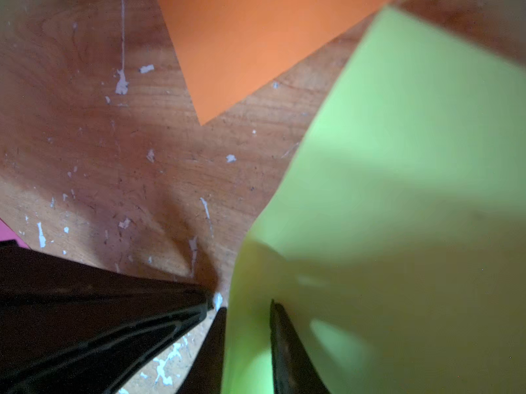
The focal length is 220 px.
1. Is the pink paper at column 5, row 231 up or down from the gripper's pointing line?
down
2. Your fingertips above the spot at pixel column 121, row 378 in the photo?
yes
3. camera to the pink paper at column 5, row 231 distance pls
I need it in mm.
208
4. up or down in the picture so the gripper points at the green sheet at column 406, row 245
up
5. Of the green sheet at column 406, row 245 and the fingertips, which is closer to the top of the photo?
the green sheet at column 406, row 245
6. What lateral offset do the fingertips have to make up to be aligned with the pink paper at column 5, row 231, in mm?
left: 232
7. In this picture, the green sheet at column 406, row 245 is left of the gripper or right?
right
